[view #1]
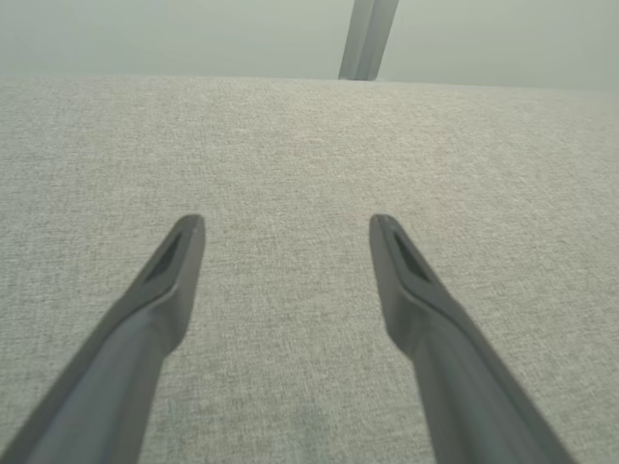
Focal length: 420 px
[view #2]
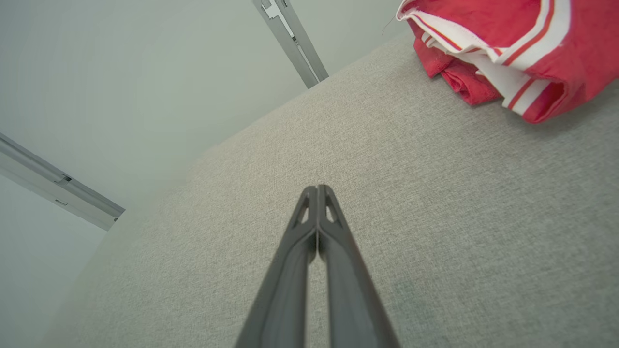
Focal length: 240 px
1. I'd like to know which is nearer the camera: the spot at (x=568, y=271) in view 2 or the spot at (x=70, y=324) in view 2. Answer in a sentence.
Between the spot at (x=568, y=271) in view 2 and the spot at (x=70, y=324) in view 2, the one that comes first in depth is the spot at (x=568, y=271) in view 2.
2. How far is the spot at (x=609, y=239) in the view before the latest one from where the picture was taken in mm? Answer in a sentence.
The distance from the camera to the spot at (x=609, y=239) in the view before the latest one is 249 mm.
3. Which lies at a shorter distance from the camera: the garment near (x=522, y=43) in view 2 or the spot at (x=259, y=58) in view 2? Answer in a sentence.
Of the spot at (x=259, y=58) in view 2 and the garment near (x=522, y=43) in view 2, the one nearer the lens is the garment near (x=522, y=43) in view 2.
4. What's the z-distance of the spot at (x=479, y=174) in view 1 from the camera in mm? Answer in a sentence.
The distance from the camera to the spot at (x=479, y=174) in view 1 is 276 mm.
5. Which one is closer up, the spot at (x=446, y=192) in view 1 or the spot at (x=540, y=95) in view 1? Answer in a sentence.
Of the spot at (x=446, y=192) in view 1 and the spot at (x=540, y=95) in view 1, the lower depth value goes to the spot at (x=446, y=192) in view 1.
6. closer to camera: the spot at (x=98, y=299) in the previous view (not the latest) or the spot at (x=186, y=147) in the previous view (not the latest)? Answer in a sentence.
For the spot at (x=98, y=299) in the previous view (not the latest) versus the spot at (x=186, y=147) in the previous view (not the latest), closer to the camera is the spot at (x=98, y=299) in the previous view (not the latest).
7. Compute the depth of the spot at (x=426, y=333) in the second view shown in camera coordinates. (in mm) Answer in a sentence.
The estimated depth of the spot at (x=426, y=333) in the second view shown from the camera is 130 mm.
